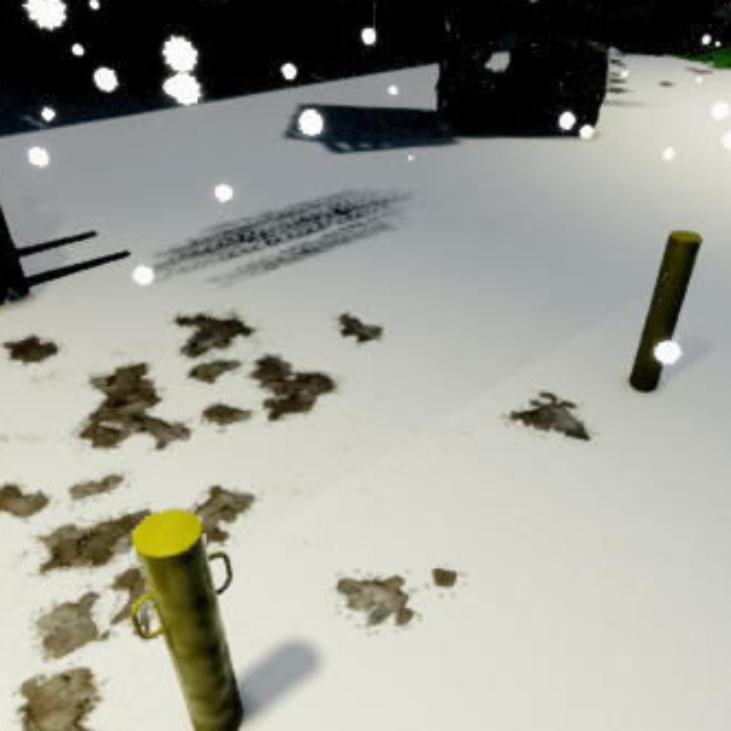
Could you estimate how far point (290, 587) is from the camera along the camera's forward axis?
141 inches

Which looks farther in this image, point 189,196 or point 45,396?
point 189,196

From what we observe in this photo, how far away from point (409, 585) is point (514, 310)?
11.5ft

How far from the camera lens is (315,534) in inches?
153

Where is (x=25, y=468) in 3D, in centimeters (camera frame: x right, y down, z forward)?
(-211, 68, 462)

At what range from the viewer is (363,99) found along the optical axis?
12.7 metres

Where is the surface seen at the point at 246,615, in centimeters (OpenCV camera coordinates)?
(-58, 125, 343)

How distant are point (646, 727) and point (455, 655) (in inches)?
36.2

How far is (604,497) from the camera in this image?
13.4 feet

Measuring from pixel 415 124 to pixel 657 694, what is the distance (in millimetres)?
10060

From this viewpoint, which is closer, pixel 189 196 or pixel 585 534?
pixel 585 534

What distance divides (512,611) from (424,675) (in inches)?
23.4

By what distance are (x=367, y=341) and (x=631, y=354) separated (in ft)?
7.05

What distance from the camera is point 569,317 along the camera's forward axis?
250 inches

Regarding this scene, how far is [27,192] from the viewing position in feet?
28.6

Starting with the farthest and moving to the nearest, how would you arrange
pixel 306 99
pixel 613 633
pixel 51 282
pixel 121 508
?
pixel 306 99
pixel 51 282
pixel 121 508
pixel 613 633

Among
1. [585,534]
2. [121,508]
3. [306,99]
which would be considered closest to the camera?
[585,534]

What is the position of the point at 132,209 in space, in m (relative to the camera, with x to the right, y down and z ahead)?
(-2.48, -1.63, 8.33)

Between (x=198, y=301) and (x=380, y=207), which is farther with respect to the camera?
(x=380, y=207)

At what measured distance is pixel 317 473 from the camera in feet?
14.9

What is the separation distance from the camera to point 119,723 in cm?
295

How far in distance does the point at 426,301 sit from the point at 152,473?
9.96 feet

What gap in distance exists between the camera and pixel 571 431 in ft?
15.3
